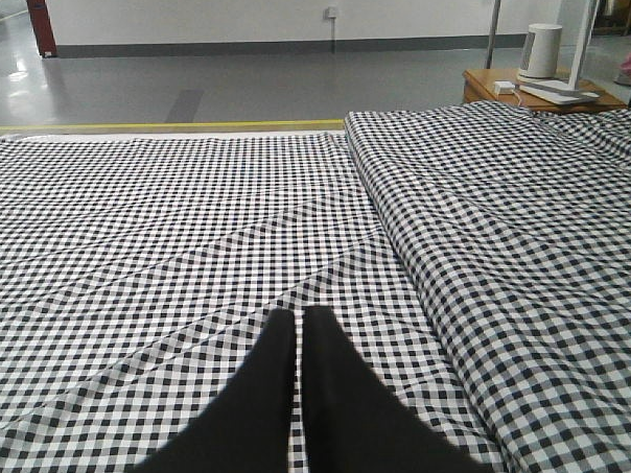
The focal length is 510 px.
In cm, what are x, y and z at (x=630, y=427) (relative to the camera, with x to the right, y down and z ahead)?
(30.9, 18.8, 52.5)

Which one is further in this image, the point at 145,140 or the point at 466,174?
the point at 145,140

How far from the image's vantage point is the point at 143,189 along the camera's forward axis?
1.179 meters

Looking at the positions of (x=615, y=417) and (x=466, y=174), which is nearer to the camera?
(x=615, y=417)

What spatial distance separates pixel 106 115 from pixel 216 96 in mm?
753

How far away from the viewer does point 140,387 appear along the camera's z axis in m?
0.674

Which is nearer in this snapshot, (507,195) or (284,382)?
(284,382)

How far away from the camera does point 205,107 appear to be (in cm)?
340.1

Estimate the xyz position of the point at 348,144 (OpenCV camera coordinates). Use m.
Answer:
(0.089, -0.247, 1.374)

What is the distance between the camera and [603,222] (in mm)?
851

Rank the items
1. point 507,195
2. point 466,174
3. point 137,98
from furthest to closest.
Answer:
1. point 137,98
2. point 466,174
3. point 507,195

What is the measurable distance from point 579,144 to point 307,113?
229.9cm

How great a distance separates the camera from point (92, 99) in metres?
3.588

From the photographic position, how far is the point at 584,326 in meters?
0.642

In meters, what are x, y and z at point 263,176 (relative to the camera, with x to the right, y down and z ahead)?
(-0.124, -0.143, 1.231)

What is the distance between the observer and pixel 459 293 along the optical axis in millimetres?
722

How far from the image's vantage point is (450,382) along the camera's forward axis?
0.678 metres

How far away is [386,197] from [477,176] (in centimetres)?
19.2

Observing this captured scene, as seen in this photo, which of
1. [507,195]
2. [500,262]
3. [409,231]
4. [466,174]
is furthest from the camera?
[466,174]

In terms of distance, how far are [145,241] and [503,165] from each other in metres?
0.733

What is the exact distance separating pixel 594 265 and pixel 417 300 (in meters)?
0.255

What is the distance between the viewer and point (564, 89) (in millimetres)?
1738

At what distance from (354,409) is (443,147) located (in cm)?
115.9
